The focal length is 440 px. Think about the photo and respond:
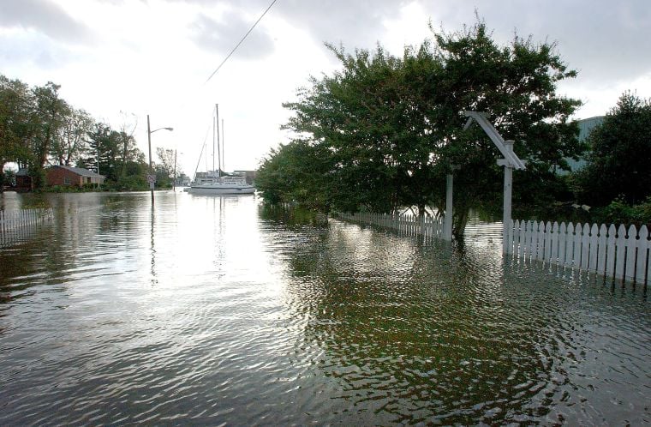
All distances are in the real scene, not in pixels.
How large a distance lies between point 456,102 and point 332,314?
9134 mm

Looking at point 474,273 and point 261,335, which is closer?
point 261,335

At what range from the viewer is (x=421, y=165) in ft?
45.2

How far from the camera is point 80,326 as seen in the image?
5.33 meters

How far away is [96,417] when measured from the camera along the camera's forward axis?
129 inches

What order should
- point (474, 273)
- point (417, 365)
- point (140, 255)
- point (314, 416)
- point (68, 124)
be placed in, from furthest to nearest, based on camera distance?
point (68, 124), point (140, 255), point (474, 273), point (417, 365), point (314, 416)

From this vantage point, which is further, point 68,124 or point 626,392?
point 68,124

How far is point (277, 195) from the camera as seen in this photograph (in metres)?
37.2

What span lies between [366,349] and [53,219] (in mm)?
20273

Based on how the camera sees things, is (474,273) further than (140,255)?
No

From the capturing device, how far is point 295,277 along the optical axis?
8195 mm

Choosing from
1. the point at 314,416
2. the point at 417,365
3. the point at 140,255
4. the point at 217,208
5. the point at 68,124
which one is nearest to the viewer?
the point at 314,416

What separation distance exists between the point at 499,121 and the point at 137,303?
11128 millimetres

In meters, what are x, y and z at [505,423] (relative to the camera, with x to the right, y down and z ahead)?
(1.33, 1.55, 3.22)

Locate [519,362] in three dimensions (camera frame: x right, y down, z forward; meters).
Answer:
(1.89, 1.45, 4.26)

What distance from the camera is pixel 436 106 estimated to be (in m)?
12.8

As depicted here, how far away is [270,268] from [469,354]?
533 centimetres

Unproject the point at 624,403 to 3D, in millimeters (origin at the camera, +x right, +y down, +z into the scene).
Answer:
(2397, 1519, 3502)

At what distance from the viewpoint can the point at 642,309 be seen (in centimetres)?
607

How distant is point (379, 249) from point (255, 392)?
28.0 feet

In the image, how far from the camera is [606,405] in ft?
11.4

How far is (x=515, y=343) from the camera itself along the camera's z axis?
4.76 metres

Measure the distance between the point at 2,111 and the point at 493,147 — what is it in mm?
25451
